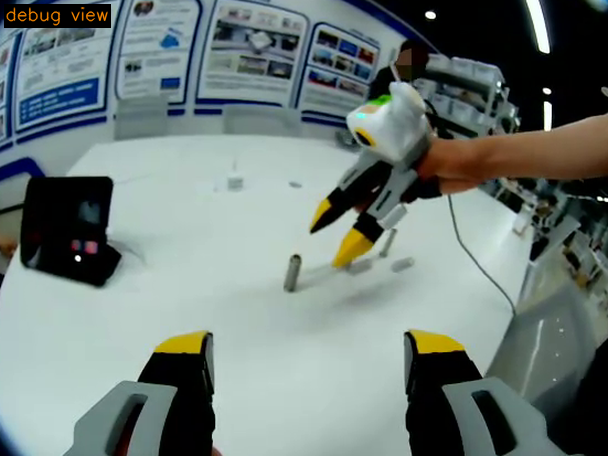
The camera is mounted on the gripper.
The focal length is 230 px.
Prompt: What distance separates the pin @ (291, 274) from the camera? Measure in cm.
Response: 29.0 centimetres

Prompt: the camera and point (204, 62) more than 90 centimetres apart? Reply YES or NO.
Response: YES

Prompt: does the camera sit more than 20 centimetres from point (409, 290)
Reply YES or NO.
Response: YES

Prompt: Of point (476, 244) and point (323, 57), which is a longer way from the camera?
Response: point (323, 57)

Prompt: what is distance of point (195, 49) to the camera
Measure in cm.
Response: 137.4 centimetres

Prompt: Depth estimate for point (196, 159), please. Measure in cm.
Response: 65.1 centimetres

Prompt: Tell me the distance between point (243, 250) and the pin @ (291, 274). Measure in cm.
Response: 10.7 centimetres

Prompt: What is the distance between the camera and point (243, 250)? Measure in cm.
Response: 35.7 centimetres

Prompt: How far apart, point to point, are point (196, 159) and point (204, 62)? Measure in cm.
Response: 154.3 centimetres

